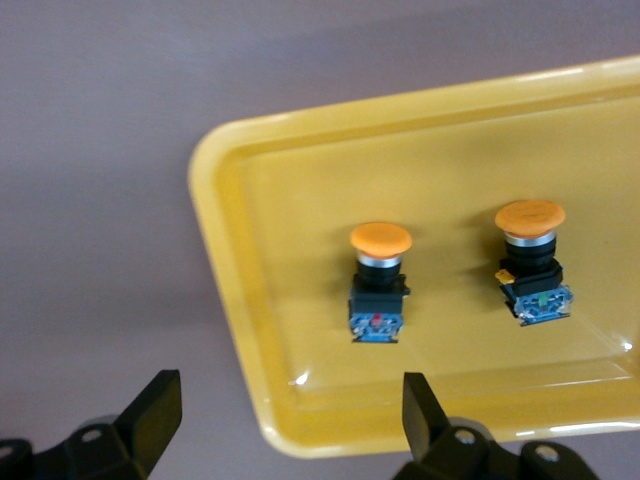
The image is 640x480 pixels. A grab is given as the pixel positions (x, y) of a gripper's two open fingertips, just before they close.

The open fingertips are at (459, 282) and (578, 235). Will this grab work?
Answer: Yes

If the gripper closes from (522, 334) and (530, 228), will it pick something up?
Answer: No

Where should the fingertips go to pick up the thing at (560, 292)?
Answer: [[473, 268], [563, 248]]

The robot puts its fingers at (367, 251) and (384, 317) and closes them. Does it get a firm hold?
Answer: No

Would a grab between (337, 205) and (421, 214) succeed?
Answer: No

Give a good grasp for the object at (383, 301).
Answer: [[335, 277], [419, 278]]

